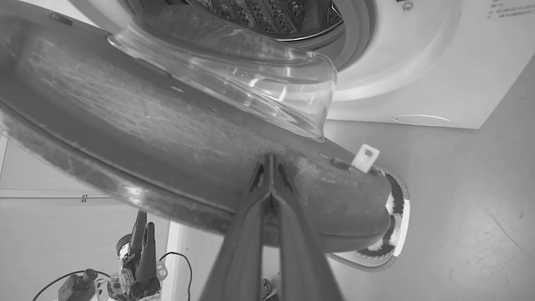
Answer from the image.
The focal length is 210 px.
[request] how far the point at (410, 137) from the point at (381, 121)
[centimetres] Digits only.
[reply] 8.7
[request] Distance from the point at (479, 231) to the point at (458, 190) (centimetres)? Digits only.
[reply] 9.5
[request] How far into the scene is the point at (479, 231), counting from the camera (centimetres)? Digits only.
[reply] 43.0
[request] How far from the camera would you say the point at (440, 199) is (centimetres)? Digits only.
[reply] 48.3
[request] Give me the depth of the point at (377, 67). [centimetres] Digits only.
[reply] 30.3
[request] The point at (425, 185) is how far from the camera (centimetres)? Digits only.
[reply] 50.8
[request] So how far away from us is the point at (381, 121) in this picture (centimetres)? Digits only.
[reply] 55.9
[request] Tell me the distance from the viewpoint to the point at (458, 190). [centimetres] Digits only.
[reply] 46.5
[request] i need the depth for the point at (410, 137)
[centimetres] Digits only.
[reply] 54.2
